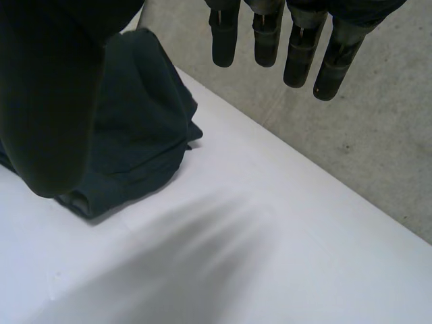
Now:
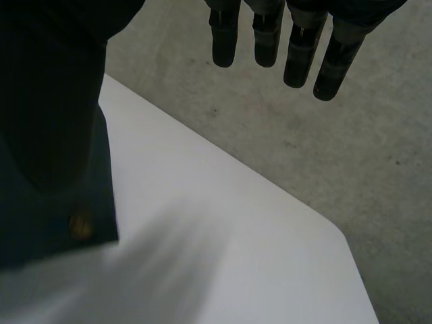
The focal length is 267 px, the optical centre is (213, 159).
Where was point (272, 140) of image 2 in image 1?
[421, 185]
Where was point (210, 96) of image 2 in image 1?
[342, 132]
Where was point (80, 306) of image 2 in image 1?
out of view
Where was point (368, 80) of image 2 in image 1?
out of view
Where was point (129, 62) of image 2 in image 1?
[257, 96]
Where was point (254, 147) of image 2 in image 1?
[394, 191]
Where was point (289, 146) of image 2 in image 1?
out of view
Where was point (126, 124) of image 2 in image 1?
[261, 158]
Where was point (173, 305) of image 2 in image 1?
out of view
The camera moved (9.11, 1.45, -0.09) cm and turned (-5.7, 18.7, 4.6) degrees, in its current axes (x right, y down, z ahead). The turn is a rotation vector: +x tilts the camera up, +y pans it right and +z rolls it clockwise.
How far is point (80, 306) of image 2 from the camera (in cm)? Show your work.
Same point in image 1: out of view, so can't triangulate
Depth by eye ≈ 20.7 cm
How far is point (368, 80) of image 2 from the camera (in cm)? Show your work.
Same point in image 1: out of view, so can't triangulate
Depth by eye ≈ 58.8 cm
